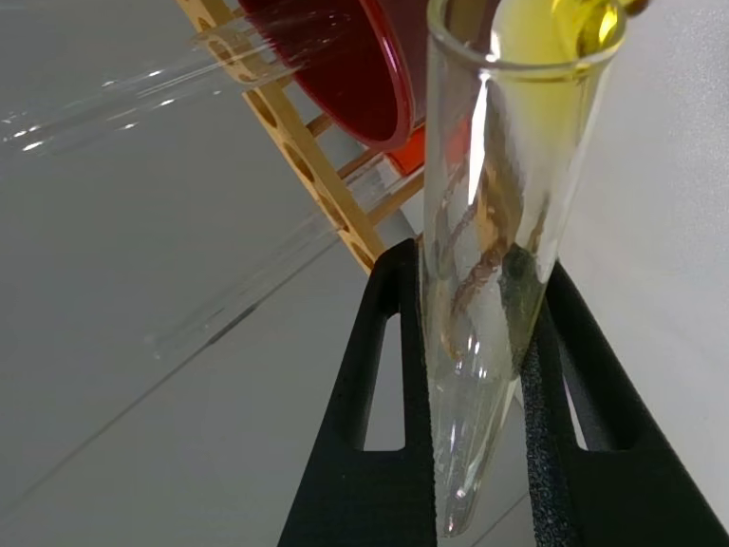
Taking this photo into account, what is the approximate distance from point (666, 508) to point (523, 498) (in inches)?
28.40

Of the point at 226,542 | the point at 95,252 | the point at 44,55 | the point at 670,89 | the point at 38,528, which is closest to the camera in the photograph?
the point at 670,89

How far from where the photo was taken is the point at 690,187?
0.704ft

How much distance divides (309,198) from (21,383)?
0.265 metres

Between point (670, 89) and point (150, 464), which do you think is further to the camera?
point (150, 464)

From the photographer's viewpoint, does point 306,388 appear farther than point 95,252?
Yes

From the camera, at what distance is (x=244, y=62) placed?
9.66 inches

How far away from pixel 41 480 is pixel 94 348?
0.119 metres

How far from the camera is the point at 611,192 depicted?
259 mm

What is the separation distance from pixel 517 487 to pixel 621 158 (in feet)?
1.885

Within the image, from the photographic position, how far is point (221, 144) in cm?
49.2

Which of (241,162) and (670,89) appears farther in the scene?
(241,162)

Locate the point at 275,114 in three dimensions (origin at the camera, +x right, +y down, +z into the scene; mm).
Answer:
(-36, -65, 257)

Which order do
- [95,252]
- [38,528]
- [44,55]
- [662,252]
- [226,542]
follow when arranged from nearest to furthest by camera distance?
[662,252] < [44,55] < [95,252] < [38,528] < [226,542]

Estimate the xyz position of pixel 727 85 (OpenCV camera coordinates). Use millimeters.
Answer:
(108, -56, 174)

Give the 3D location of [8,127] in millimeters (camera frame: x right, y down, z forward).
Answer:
(-243, -100, 439)

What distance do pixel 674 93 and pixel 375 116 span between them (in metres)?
0.103

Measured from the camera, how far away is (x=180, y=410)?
0.538 meters

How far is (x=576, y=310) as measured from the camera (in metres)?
0.105

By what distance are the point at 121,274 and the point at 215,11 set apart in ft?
1.008

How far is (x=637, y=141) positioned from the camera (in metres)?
0.223

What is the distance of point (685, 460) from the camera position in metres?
0.387

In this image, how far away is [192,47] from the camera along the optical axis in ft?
1.497
